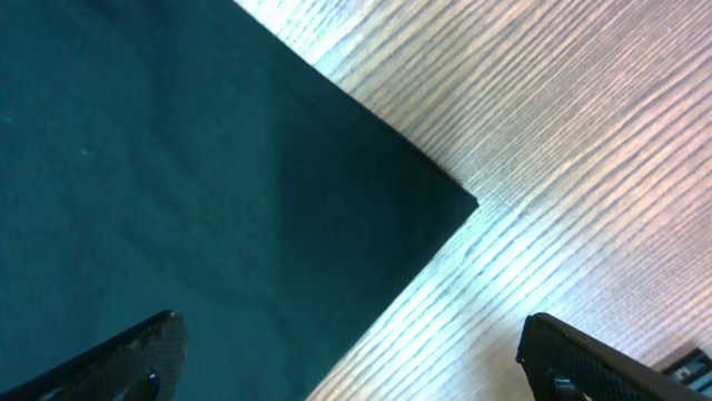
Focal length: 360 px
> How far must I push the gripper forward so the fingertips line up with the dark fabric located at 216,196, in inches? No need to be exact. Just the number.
6
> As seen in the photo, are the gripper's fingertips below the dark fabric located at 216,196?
yes
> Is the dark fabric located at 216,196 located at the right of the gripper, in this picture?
no
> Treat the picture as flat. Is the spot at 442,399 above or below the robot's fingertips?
below
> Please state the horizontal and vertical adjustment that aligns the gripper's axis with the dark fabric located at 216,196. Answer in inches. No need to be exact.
left: 4; down: 1
